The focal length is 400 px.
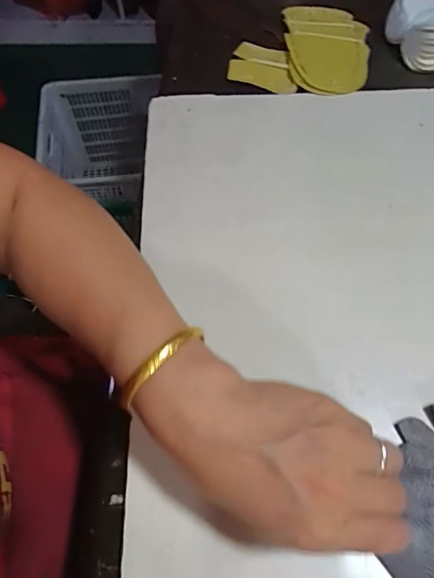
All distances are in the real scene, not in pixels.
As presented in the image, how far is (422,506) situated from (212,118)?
42.1 cm

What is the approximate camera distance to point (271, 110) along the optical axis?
0.47m

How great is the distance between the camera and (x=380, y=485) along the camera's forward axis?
0.20 meters

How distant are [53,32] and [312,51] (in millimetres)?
1934

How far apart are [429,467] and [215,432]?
162 millimetres

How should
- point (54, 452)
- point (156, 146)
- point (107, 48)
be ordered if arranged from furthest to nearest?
point (107, 48), point (156, 146), point (54, 452)

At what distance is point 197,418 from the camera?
0.20 meters

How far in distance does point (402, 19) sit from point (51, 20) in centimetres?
198.3

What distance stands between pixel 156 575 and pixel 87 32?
7.413ft

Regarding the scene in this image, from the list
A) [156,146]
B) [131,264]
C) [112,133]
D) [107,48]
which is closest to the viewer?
[131,264]

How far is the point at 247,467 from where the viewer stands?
0.618ft

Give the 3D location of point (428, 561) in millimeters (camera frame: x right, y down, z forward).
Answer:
(129, 167, 224)

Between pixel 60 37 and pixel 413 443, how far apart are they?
2.31 m

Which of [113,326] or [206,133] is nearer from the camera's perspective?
[113,326]

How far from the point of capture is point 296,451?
0.617 ft

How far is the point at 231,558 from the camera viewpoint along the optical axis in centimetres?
22.9

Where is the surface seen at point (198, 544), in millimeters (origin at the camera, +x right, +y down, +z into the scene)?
(-11, 157, 234)

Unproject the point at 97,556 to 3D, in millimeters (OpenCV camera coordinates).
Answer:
(-74, 166, 240)

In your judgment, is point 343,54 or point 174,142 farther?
point 343,54

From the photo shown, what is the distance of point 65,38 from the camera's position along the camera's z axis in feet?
6.50

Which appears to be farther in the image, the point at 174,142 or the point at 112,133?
the point at 112,133

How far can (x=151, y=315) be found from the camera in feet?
0.77

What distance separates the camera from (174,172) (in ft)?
1.32
